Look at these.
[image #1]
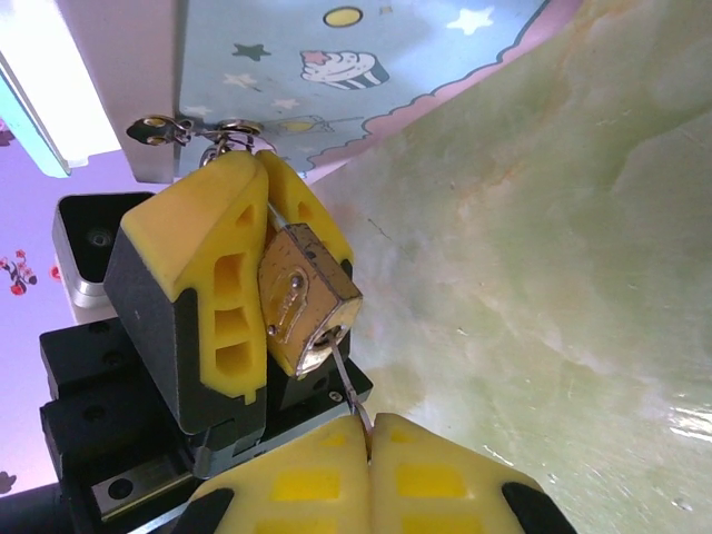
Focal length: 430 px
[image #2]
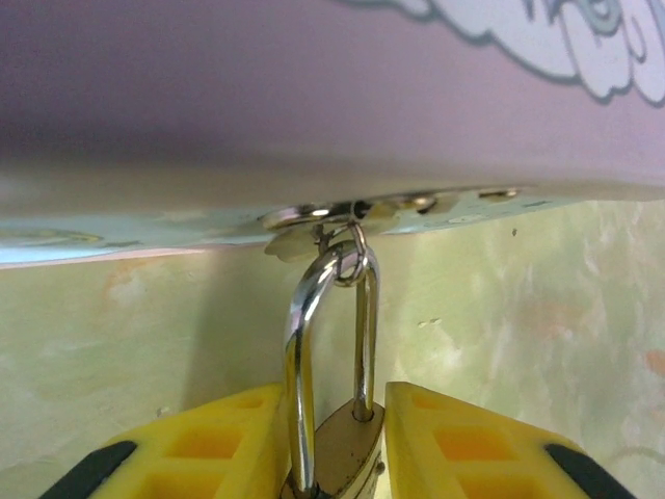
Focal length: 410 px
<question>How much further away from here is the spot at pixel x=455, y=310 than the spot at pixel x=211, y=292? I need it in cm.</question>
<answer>4.8 cm</answer>
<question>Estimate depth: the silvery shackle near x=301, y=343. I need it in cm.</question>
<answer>7.8 cm</answer>
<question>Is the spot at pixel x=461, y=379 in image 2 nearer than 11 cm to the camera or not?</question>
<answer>no</answer>
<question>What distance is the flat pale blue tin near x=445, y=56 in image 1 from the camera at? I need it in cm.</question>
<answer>11.1 cm</answer>
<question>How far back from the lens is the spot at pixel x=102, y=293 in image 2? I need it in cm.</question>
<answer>7.9 cm</answer>
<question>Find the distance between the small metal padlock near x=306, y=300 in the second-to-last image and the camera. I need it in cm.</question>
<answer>10.1 cm</answer>
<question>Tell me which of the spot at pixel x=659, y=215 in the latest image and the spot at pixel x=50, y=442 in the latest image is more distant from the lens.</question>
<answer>the spot at pixel x=659, y=215 in the latest image</answer>
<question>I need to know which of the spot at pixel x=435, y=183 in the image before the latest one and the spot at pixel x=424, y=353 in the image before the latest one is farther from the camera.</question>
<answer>the spot at pixel x=424, y=353 in the image before the latest one</answer>
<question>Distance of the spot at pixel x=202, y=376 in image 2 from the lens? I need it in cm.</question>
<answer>8.8 cm</answer>
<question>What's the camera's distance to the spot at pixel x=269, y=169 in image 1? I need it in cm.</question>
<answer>11.1 cm</answer>
